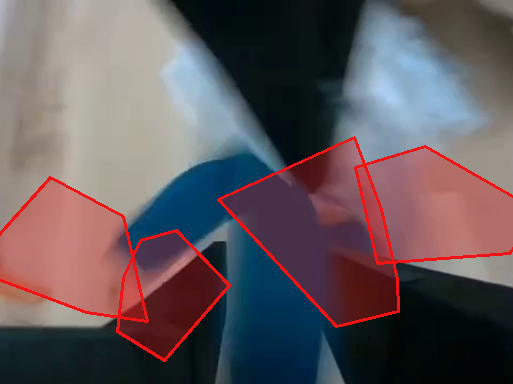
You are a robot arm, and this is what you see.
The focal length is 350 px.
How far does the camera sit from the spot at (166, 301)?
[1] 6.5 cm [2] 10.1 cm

[1]

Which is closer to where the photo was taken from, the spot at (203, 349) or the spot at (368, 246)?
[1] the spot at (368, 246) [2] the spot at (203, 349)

[2]

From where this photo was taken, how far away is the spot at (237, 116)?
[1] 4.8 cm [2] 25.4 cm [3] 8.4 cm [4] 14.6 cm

[2]

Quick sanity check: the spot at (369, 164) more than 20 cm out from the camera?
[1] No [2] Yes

[2]

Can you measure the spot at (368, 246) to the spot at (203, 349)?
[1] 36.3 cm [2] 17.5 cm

[2]

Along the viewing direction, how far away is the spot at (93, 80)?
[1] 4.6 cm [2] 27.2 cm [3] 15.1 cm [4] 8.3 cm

[2]

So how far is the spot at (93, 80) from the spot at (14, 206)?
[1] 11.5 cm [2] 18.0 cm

[1]

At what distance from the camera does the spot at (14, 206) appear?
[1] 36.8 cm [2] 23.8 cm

[2]

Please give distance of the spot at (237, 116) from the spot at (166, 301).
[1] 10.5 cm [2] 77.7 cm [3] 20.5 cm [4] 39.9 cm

[3]

